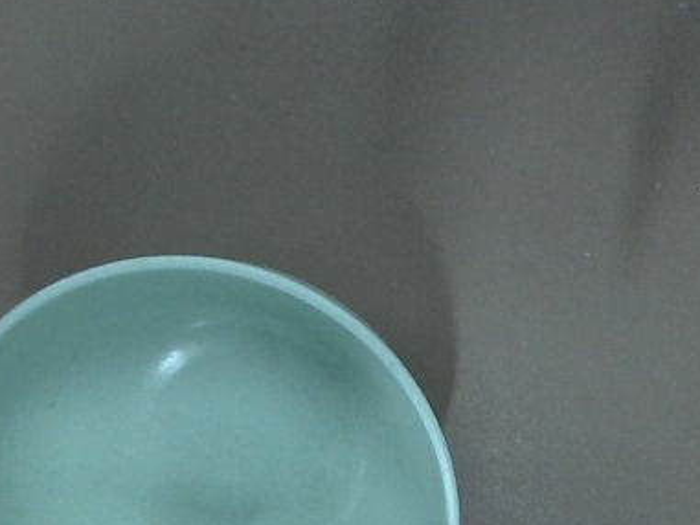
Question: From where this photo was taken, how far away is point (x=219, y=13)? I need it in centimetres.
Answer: 24.4

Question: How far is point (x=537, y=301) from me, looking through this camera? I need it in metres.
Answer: 0.250

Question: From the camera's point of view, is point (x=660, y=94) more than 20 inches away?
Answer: no

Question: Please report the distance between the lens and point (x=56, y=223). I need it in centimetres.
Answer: 25.9

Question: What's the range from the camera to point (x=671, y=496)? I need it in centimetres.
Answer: 25.7

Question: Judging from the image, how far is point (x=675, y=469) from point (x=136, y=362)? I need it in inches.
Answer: 6.4

